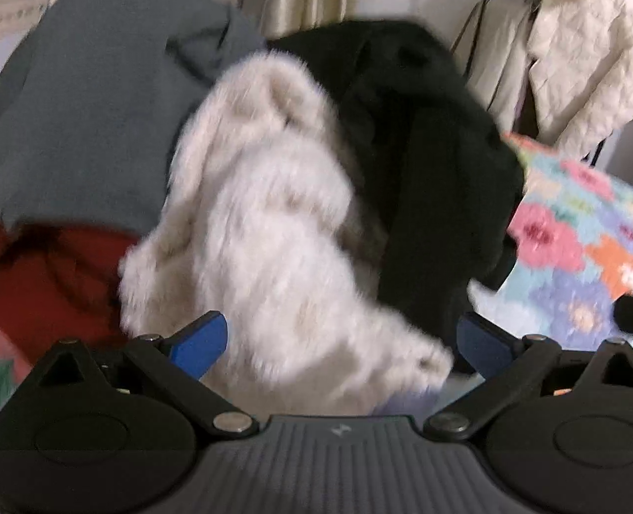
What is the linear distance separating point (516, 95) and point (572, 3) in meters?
0.339

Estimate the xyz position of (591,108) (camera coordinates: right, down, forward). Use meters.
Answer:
(0.711, -0.381, 0.704)

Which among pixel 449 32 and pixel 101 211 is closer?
pixel 101 211

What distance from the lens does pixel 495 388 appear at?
0.070 meters

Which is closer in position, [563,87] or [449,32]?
[563,87]

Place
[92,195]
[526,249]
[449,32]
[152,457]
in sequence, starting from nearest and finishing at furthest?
[152,457]
[92,195]
[526,249]
[449,32]

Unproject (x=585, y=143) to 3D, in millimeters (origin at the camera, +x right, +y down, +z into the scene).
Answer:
(715, -297, 761)

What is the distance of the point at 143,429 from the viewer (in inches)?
2.26

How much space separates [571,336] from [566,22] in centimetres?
90.7

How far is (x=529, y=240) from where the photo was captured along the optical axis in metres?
0.405

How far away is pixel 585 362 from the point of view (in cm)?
7.5

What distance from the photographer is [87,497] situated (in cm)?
3.9

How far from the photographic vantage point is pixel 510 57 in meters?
0.802

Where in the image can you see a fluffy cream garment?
(266, 231)

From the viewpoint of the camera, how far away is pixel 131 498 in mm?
41

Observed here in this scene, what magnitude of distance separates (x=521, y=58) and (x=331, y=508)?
1086mm

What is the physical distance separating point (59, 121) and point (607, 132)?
110.9cm

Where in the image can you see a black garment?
(425,161)

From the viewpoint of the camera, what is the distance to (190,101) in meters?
0.241

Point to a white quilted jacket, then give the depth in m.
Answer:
(594,57), 0.672 m
